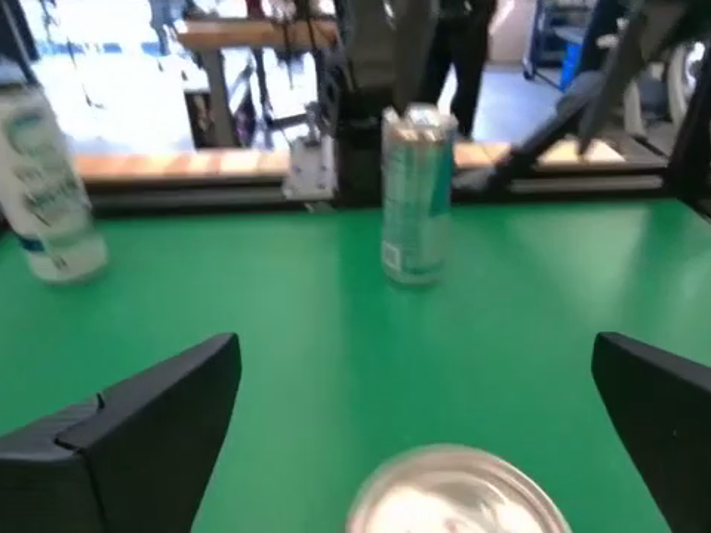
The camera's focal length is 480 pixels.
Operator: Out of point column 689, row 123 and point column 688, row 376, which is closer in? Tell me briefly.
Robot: Point column 688, row 376 is in front.
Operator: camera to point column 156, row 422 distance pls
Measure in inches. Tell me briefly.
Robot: About 2.9 in.
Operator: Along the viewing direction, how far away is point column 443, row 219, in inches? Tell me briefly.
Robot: About 15.1 in from the camera.
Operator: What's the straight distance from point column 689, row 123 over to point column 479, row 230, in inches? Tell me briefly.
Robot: Straight line: 10.0 in.
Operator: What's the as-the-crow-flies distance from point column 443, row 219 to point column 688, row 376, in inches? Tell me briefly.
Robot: Roughly 12.2 in in a straight line.
